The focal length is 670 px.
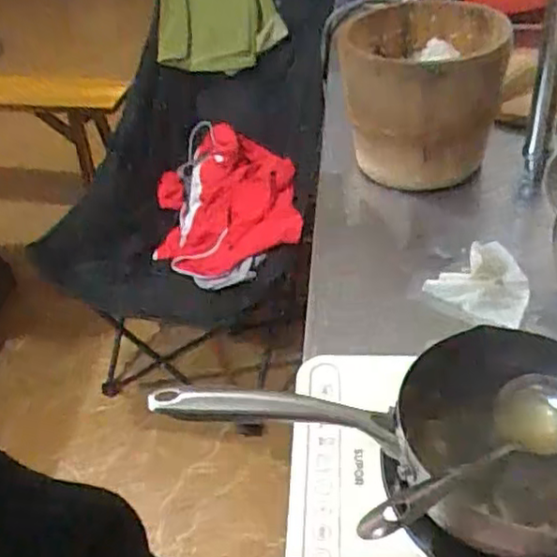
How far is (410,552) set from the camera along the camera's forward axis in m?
0.508

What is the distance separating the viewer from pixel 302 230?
135.4cm

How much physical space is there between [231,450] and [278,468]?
0.118 metres

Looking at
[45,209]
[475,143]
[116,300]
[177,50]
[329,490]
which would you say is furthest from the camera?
[45,209]

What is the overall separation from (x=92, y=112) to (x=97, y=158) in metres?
0.238

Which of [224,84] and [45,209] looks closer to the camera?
[224,84]

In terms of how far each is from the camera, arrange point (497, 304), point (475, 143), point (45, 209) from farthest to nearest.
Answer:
point (45, 209)
point (475, 143)
point (497, 304)

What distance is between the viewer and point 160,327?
1.410 m

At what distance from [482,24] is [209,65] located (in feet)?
2.736

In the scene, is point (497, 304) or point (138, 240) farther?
point (138, 240)

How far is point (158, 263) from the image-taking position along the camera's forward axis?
1504 millimetres

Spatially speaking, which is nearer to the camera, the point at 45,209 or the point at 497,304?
the point at 497,304

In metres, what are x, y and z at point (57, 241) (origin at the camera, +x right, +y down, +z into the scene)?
(-0.503, -0.084, 1.514)

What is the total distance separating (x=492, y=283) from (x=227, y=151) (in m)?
0.960

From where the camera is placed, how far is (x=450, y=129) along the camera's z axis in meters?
0.902

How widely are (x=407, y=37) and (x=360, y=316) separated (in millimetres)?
455

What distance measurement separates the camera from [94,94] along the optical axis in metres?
1.805

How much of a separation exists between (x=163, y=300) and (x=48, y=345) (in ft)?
1.639

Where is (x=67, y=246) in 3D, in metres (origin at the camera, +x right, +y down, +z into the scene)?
(-0.486, -0.074, 1.529)

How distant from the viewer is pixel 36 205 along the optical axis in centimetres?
210.6

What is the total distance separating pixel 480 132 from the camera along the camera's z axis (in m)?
0.902

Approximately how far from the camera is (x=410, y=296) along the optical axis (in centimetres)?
76.2

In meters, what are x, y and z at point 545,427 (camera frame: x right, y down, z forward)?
(0.223, 0.124, 0.565)
